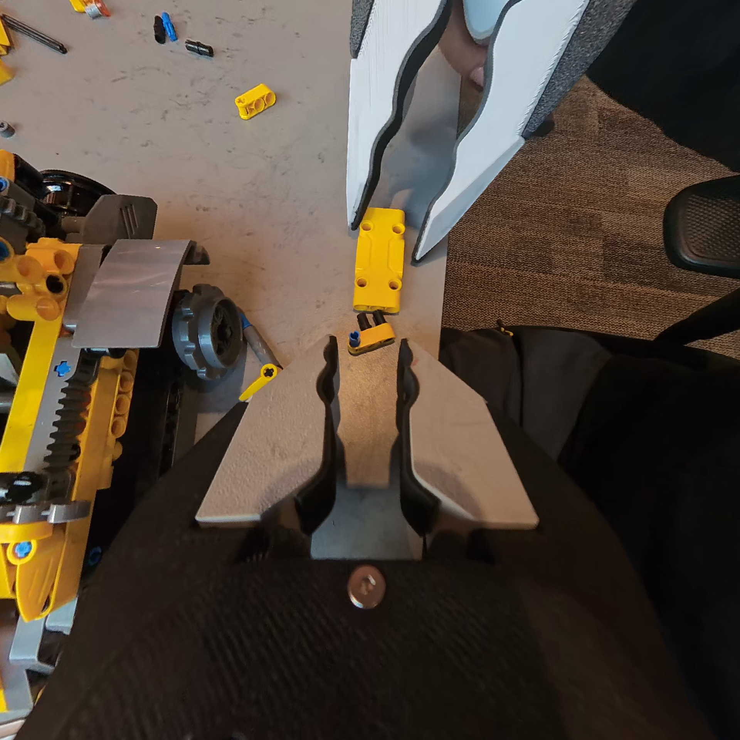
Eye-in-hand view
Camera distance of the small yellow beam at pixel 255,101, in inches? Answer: 7.1 in
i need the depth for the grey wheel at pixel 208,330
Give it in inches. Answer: 4.7 in
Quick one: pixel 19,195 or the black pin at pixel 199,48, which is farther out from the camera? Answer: the black pin at pixel 199,48
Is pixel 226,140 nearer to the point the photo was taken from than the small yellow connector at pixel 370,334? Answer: nope
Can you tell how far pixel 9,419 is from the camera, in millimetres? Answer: 89 mm
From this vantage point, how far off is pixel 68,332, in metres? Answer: 0.099 m
